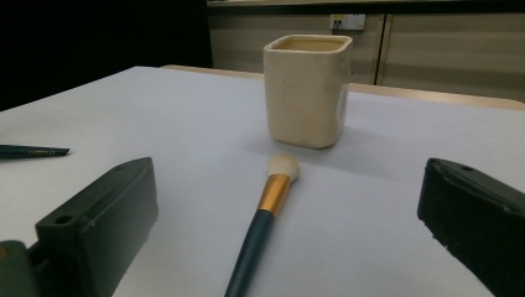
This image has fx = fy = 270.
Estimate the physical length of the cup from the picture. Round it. ~13 cm
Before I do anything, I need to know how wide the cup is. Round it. ~9 cm
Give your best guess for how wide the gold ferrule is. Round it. ~2 cm
